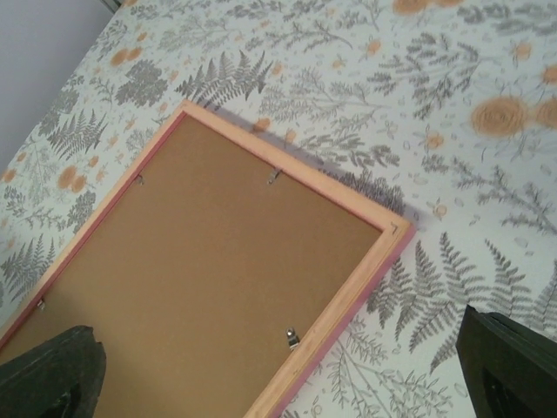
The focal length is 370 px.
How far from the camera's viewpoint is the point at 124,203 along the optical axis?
464mm

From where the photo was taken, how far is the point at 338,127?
0.378 metres

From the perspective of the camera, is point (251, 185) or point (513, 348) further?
point (251, 185)

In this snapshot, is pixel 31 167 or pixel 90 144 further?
pixel 31 167

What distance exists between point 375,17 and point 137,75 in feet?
1.261

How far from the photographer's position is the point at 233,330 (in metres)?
0.327

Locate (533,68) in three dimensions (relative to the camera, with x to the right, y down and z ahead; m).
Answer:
(0.213, -0.118, 0.314)

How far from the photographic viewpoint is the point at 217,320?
338mm

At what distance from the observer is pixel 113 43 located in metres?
0.689

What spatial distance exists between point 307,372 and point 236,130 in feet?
0.854

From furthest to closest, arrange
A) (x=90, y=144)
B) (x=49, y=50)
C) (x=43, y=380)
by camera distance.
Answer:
(x=49, y=50)
(x=90, y=144)
(x=43, y=380)

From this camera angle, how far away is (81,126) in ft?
2.009

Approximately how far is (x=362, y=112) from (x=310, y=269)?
167 millimetres

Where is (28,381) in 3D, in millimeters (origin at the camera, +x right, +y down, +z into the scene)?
(-46, 31, 66)

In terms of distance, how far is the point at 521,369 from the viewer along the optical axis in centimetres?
7.2

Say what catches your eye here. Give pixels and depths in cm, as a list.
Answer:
- brown board (190, 261): 37.9 cm
- floral table (511, 174): 28.7 cm

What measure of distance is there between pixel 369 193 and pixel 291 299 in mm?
115

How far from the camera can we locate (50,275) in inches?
17.91
